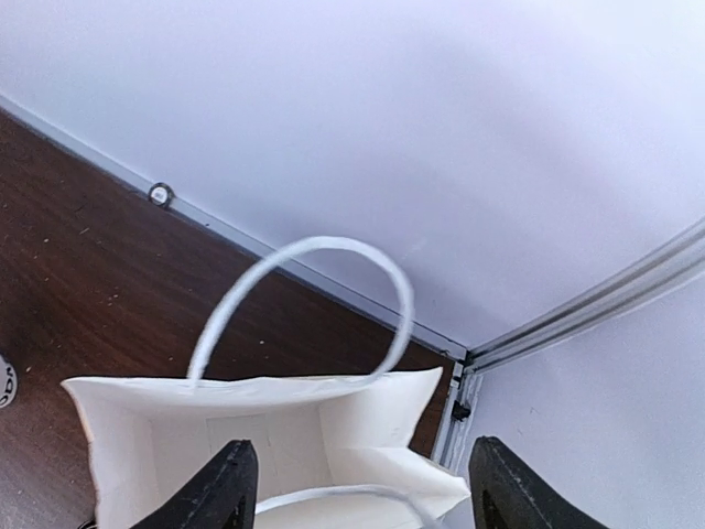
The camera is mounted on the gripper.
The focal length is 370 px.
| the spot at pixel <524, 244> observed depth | 37.3 cm |
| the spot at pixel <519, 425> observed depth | 42.1 cm |
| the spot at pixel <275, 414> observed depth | 41.5 cm |
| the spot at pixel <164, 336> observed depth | 40.7 cm |
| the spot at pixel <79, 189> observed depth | 44.1 cm |
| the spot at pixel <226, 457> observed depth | 8.0 cm |
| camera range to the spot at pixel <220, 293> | 45.9 cm |
